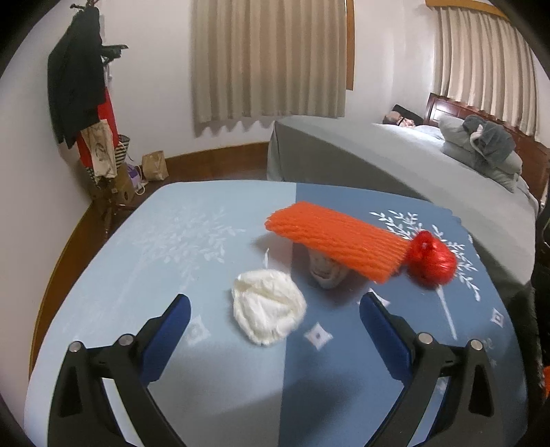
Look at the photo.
What's the distance to the surface at (x=260, y=148) from the camera position, in cm? Number only.
Answer: 195.3
What's the distance to the tissue at pixel (x=267, y=315) from the camera position, in cm? Number only.
Answer: 13.7
What's the distance to the surface at (x=193, y=348) from the camera position, in cm? Number only.
Answer: 14.3
What's the distance to the surface at (x=211, y=164) from the camera position, in cm? Number only.
Answer: 187.0
What's the distance to the surface at (x=133, y=216) from the camera position, in cm? Number only.
Answer: 29.2
What's the distance to the surface at (x=420, y=148) from the camera position, in cm? Number only.
Answer: 102.8
How far is the surface at (x=235, y=247) from where the picture was taken, in cm? Number only.
Answer: 23.9
Distance of the surface at (x=215, y=170) from the lens, in cm? Number only.
Answer: 183.9
